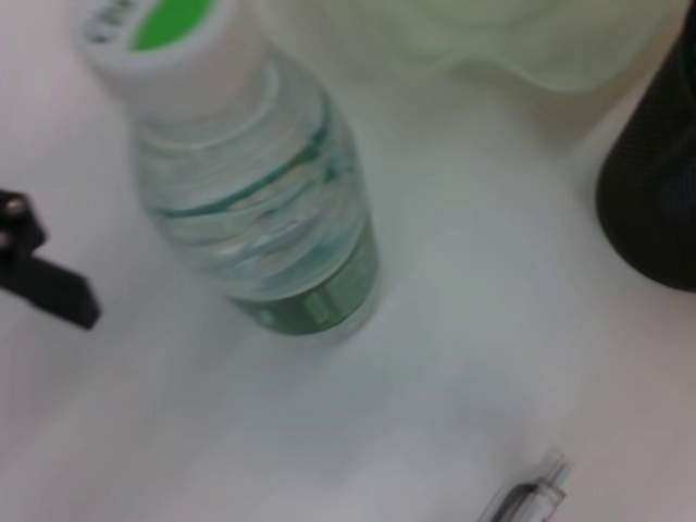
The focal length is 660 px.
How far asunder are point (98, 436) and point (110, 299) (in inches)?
2.25

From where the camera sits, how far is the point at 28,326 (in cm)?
28.6

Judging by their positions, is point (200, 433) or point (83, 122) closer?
point (200, 433)

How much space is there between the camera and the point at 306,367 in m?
0.268

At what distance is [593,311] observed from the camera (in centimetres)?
26.3

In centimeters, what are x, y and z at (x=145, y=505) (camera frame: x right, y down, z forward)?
(-8.1, 9.4, 25.7)

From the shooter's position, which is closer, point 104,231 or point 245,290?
point 245,290

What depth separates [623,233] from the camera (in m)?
0.257

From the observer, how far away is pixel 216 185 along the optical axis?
152 millimetres

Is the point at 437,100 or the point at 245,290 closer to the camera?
the point at 245,290

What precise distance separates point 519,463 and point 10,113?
0.941ft

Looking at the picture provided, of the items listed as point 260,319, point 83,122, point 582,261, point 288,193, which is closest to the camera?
point 288,193

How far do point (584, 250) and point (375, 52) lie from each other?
13.3 cm

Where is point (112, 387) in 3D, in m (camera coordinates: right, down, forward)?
(-0.100, 0.052, 0.273)

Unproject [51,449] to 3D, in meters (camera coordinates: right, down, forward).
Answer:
(-0.122, 0.075, 0.268)

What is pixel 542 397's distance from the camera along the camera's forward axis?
25.4 centimetres

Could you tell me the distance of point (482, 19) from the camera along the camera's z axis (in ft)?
0.997

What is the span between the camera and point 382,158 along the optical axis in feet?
0.965

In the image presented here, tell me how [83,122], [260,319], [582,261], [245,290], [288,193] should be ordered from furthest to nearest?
[83,122] → [582,261] → [260,319] → [245,290] → [288,193]

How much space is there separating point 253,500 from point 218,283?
0.351ft

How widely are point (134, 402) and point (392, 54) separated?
193 millimetres

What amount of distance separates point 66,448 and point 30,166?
0.135m

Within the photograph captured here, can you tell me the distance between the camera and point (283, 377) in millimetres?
267
